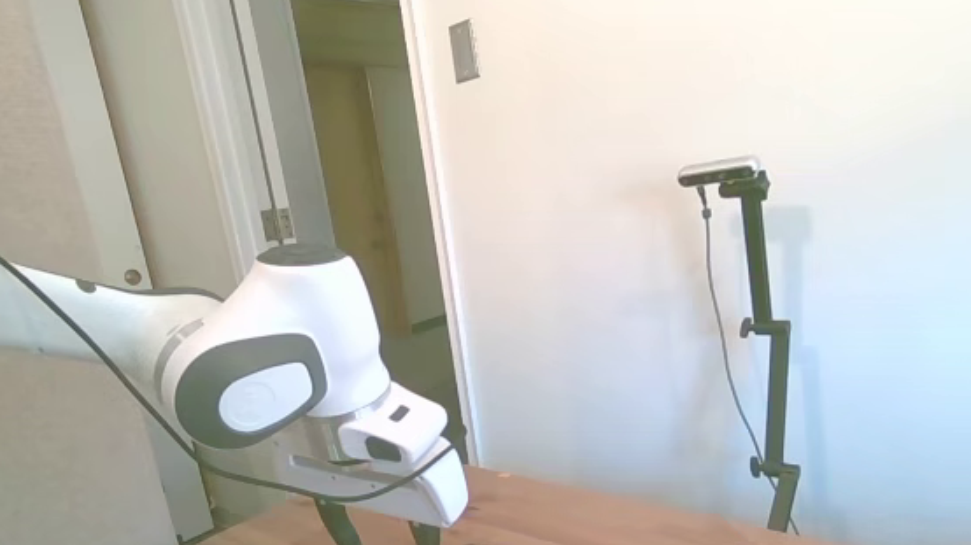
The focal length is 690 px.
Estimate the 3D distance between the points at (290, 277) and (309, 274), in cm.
1.4
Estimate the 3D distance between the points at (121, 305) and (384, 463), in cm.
24.4
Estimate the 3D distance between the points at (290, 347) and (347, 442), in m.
0.110
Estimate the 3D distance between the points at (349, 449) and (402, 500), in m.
0.074
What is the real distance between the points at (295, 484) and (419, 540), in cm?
13.9
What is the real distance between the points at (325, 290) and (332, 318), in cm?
2.3
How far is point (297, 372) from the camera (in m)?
0.515
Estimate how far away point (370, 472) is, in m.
0.628
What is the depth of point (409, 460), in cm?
57.3
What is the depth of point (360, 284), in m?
0.558
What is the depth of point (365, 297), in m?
0.564
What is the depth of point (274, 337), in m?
0.509
